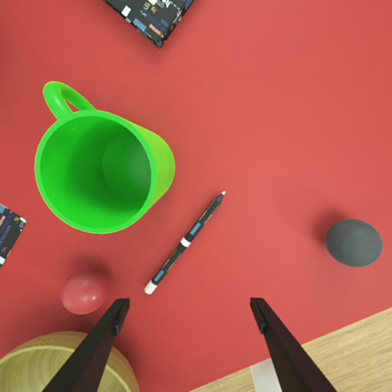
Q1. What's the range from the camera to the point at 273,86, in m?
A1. 0.205 meters

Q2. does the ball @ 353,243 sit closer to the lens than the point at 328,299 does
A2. yes

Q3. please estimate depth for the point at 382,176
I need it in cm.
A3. 21.6 centimeters

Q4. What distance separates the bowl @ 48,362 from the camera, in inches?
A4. 10.1 inches

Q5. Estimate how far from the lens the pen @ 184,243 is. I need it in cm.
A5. 22.4 centimeters

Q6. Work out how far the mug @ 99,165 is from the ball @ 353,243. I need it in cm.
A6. 23.0 centimeters

